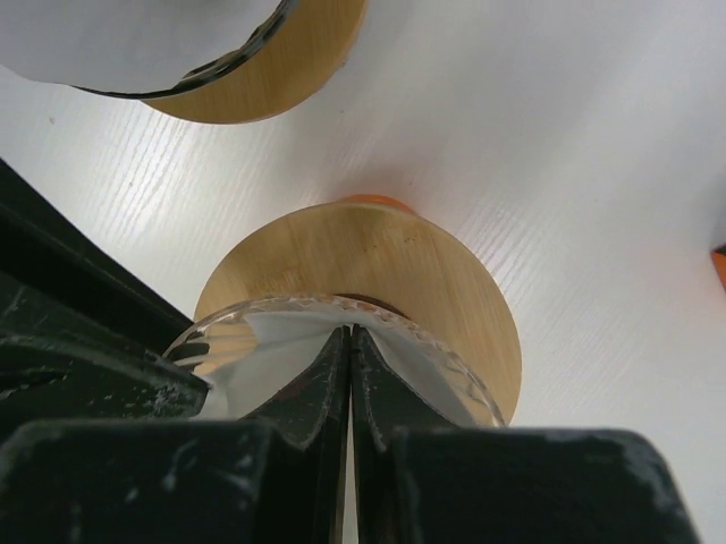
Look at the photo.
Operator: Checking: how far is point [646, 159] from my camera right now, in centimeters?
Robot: Somewhere near 26.2 centimeters.
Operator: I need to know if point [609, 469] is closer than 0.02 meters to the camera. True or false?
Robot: false
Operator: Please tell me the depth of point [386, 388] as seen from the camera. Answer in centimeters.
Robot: 9.2 centimeters from the camera.
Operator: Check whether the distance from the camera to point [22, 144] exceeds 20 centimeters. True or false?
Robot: true
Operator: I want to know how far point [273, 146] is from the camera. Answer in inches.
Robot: It's about 10.9 inches away.
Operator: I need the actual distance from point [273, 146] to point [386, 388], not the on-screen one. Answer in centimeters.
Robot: The distance is about 21.9 centimeters.
